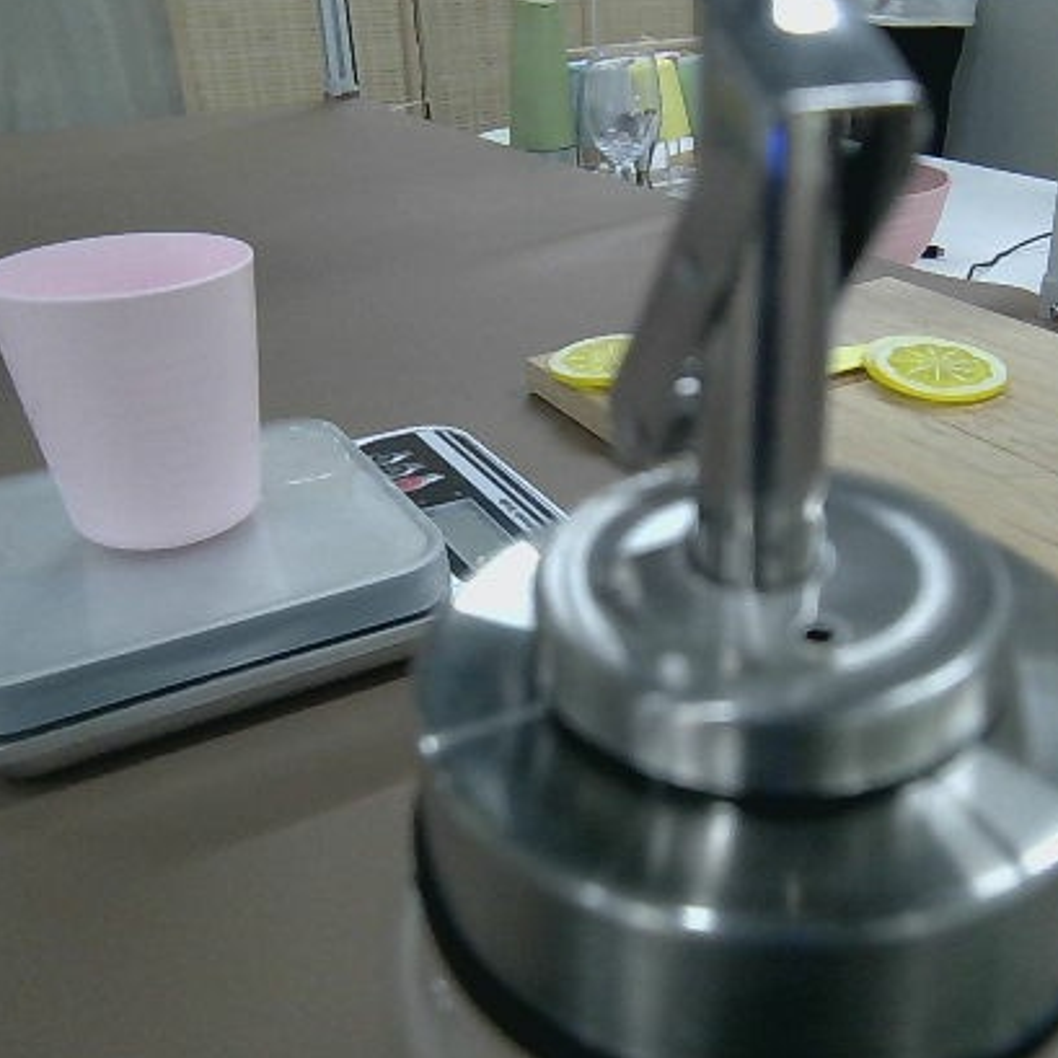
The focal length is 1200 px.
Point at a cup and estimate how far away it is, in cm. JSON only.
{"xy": [128, 332], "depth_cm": 32.4}
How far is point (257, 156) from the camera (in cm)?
118.9
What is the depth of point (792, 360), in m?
0.081
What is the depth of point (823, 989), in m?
0.085
